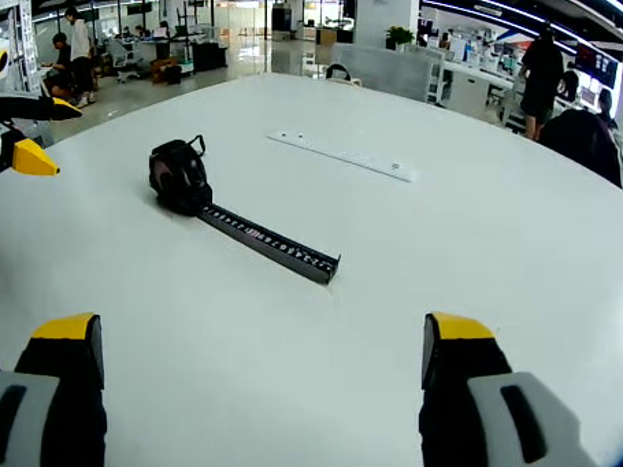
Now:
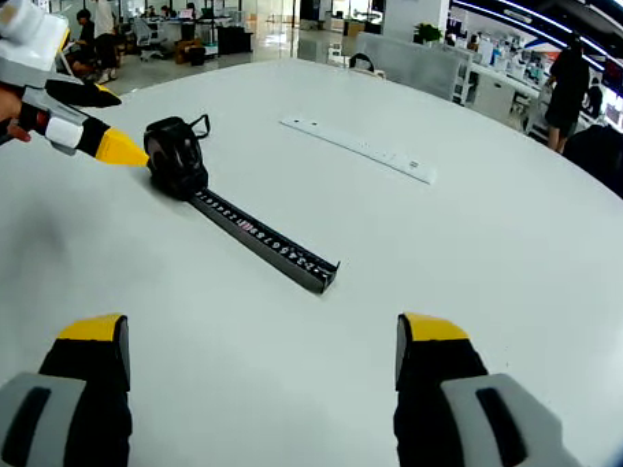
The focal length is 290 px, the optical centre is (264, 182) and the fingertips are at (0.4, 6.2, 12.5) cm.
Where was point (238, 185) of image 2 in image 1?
[235, 196]
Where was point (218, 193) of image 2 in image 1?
[222, 206]
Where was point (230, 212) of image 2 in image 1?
[237, 223]
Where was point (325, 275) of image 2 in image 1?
[329, 268]
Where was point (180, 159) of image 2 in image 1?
[187, 179]
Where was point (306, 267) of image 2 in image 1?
[311, 263]
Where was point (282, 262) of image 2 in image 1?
[290, 261]
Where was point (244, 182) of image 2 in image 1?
[241, 193]
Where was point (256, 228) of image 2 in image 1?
[263, 233]
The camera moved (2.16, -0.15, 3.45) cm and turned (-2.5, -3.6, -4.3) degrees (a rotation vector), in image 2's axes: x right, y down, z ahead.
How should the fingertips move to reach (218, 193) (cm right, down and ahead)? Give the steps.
Match in image 1: (222, 206)
Lens distortion: small
Corrected for the turn = (222, 206) rotated by (2.5, 3.6, 4.3) degrees = (239, 191)
Disparity in x = 239 - 218 = 21 px
Pixels from centre = 239 - 264 = -25 px
Depth = (focal length * move right - pixels from centre * move ahead) / disparity = (290 * 2.16 - (-25) * 3.45) / 21 = (626.4 - (-86.25)) / 21 = 712.65 / 21 = 33.9 cm
Right of the camera = (x - centre x) * depth / focal length = (218 - 264) * 33.9 / 290 = -5.4 cm
Down from the camera = (y - centre y) * depth / focal length = (193 - 182) * 33.9 / 290 = 1.3 cm
Offset = (right, down, depth) - fingertips = (-5.4, 1.3, 33.9) - (0.4, 6.2, 12.5) = (-5.8, -4.9, 21.4) cm
If I closed now, would that point be between the fingertips? no
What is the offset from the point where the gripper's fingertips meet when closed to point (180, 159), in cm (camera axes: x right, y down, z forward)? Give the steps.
Match in image 1: (187, 179)
Lens distortion: small
Corrected for the turn = (187, 179) rotated by (2.5, 3.6, 4.3) degrees = (207, 161)
Disparity in x = 207 - 180 = 27 px
Pixels from centre = 207 - 264 = -57 px
Depth = (focal length * move right - pixels from centre * move ahead) / disparity = (290 * 2.16 - (-57) * 3.45) / 27 = (626.4 - (-196.65)) / 27 = 823.05 / 27 = 30.5 cm
Right of the camera: about -9.2 cm
Down from the camera: about -2.5 cm
Offset = (right, down, depth) - fingertips = (-9.2, -2.5, 30.5) - (0.4, 6.2, 12.5) = (-9.6, -8.7, 18.0) cm
If I closed now, would that point be between the fingertips? no
